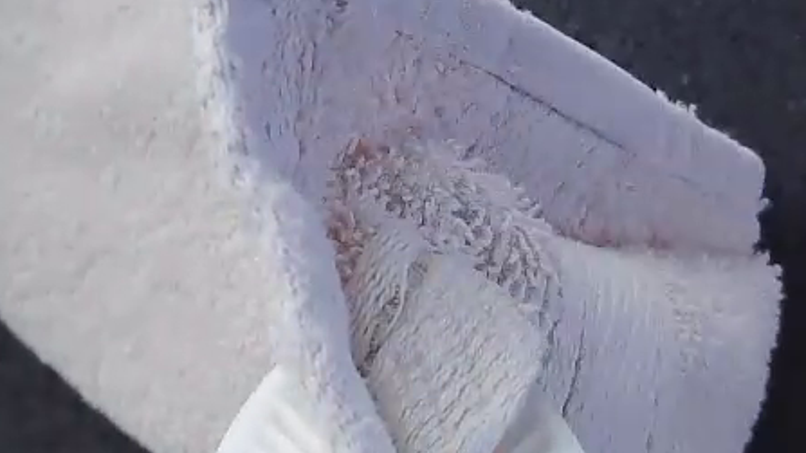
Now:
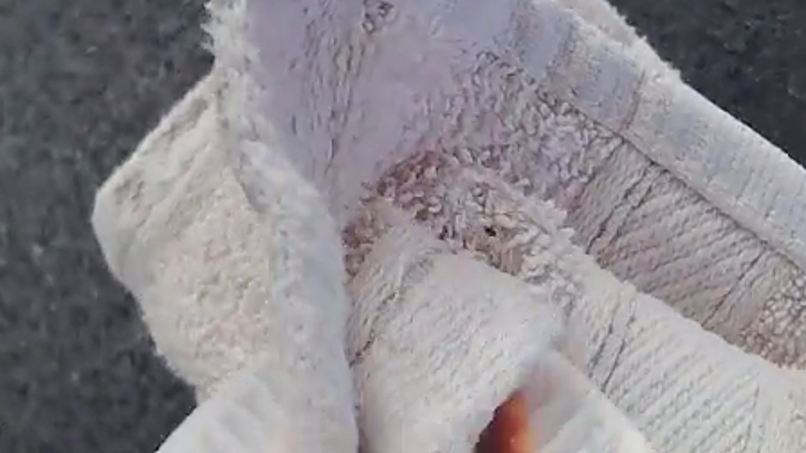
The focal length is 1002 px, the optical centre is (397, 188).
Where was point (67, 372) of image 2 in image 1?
out of view
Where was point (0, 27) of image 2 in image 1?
out of view
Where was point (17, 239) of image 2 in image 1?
out of view
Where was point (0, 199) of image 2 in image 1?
out of view
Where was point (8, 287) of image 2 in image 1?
out of view
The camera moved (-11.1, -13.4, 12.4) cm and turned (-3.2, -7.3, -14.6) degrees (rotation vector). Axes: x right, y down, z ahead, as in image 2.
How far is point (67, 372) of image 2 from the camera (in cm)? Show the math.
Same point in image 1: out of view, so can't triangulate
Depth by eye ≈ 20.7 cm
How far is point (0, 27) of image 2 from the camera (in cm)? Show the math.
Same point in image 1: out of view, so can't triangulate
Depth by eye ≈ 24.9 cm
